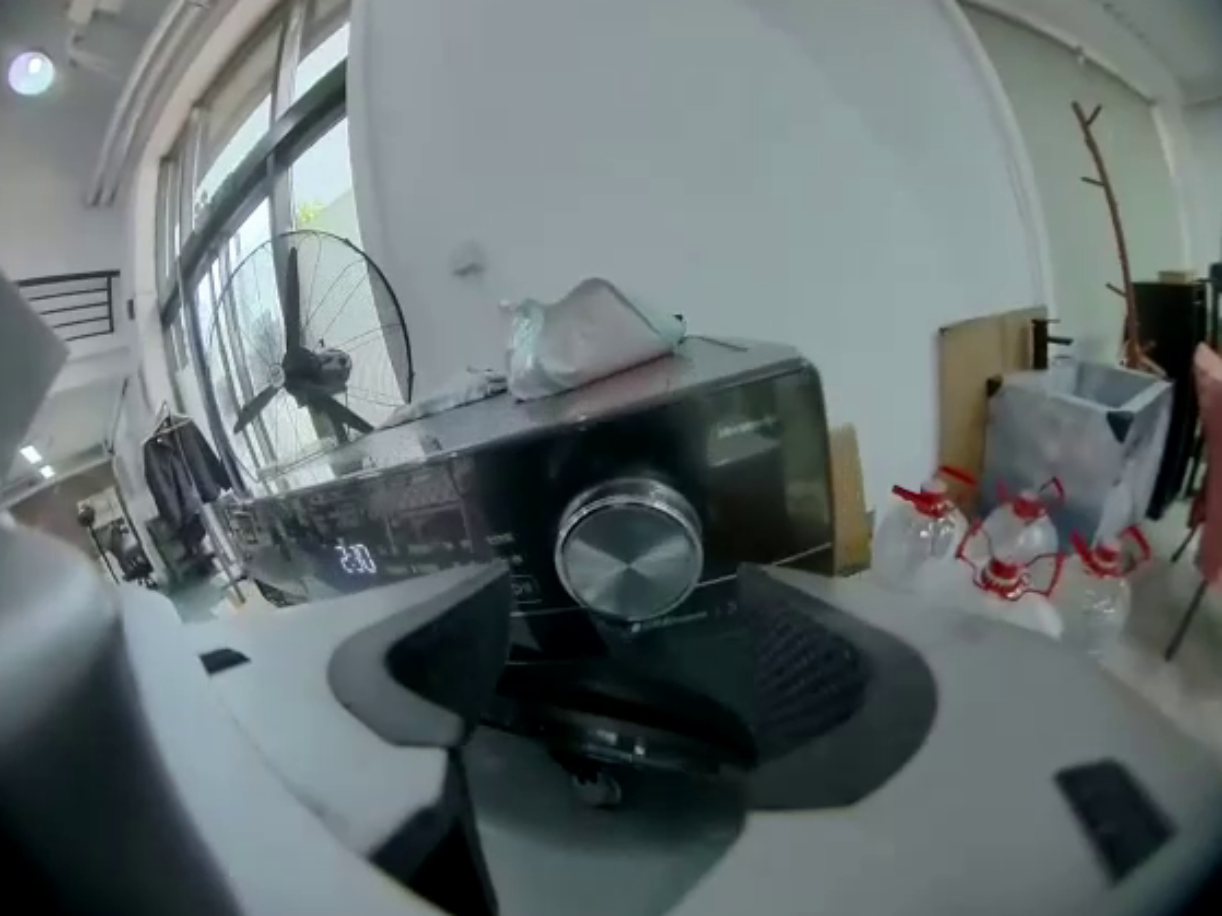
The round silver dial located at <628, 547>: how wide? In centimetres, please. Close to 7.0 centimetres.
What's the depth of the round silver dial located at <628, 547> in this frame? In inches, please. About 5.8 inches.
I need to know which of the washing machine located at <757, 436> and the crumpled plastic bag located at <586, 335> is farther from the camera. My answer is the crumpled plastic bag.
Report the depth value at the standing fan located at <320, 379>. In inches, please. Its depth is about 31.5 inches.
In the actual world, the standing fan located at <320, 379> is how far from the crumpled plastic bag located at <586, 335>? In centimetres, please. Estimated: 101.8 centimetres.
